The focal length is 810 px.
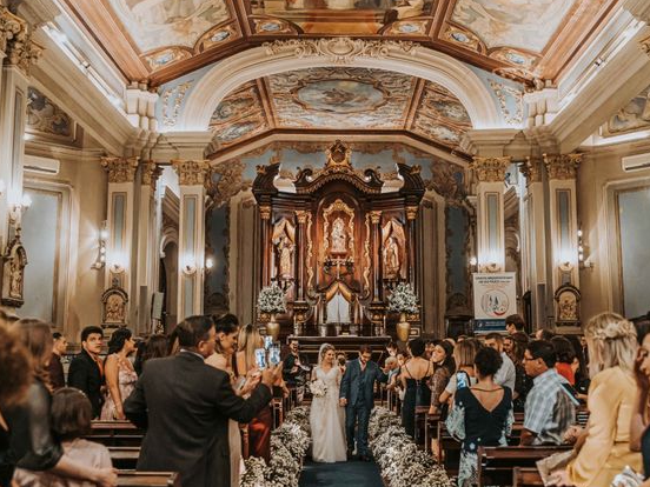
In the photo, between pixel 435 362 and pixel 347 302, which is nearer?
pixel 435 362

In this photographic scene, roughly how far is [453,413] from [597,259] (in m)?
9.86

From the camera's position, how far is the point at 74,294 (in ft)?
48.2

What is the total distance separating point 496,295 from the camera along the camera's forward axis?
13973mm

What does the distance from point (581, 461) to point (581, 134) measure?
1129cm

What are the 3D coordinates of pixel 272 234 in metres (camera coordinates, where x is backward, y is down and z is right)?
(-21.76, -0.24, -1.40)

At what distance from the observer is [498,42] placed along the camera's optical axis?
14.5 meters

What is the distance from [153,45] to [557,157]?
7.65 meters

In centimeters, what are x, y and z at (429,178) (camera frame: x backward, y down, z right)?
(-2297, -185, 295)

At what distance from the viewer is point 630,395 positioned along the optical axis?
355 cm

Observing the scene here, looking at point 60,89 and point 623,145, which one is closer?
point 60,89

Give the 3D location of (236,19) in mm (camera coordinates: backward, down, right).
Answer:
(-14389, -3966, -1571)

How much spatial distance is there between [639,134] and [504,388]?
34.8 ft

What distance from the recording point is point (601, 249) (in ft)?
48.4

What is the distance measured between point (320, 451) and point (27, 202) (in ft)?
16.0

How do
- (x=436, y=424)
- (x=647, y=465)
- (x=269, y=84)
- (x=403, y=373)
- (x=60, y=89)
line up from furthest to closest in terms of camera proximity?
(x=269, y=84) > (x=60, y=89) > (x=403, y=373) > (x=436, y=424) > (x=647, y=465)

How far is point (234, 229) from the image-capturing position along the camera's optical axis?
22866 mm

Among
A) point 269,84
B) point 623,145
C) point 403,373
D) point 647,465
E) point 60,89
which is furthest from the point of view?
point 269,84

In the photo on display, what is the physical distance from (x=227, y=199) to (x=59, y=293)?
29.1 feet

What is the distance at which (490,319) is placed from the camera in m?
13.9

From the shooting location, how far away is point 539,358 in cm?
503

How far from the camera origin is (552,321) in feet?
47.6

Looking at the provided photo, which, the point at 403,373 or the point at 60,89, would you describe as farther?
the point at 60,89
